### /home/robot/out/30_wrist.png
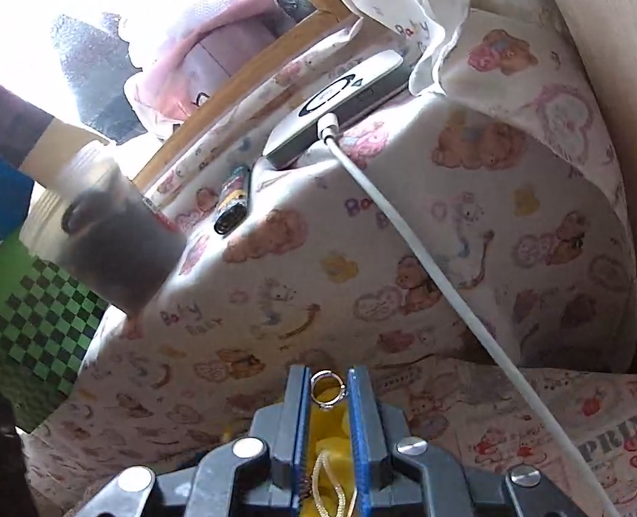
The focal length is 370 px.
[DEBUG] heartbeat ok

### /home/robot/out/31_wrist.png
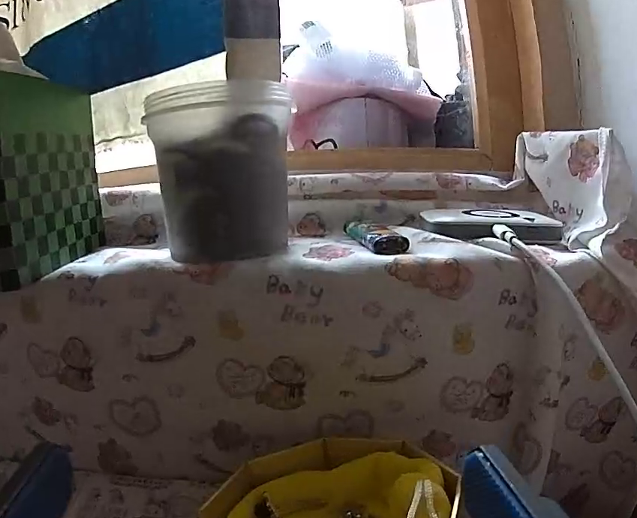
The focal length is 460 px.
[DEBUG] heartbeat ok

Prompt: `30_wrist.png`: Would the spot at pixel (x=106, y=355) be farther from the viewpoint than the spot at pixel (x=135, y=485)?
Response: Yes.

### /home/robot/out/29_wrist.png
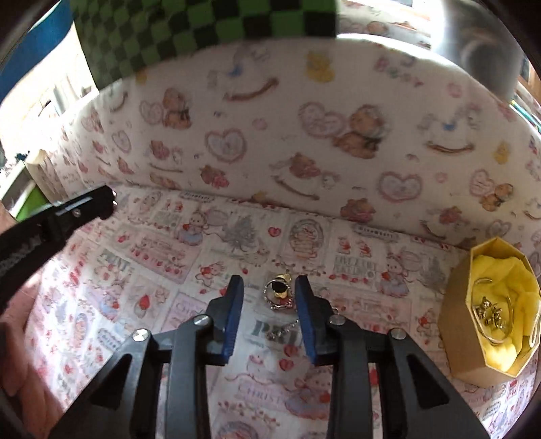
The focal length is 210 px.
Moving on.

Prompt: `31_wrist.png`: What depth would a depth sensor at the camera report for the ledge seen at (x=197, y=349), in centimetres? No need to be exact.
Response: About 25 centimetres.

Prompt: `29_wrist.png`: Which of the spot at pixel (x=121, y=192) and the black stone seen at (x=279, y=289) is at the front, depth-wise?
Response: The black stone seen at (x=279, y=289).

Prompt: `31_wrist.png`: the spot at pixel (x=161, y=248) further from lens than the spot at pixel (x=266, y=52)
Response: Yes.

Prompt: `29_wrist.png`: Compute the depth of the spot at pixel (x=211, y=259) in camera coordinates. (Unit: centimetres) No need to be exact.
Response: About 16 centimetres.

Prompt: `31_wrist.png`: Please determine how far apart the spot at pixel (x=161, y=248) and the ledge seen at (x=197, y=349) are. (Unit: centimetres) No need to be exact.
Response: About 10 centimetres.

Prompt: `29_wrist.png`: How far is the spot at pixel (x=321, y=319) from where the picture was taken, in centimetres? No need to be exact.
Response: About 8 centimetres.

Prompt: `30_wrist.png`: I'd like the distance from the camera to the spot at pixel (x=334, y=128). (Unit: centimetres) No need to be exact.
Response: About 17 centimetres.

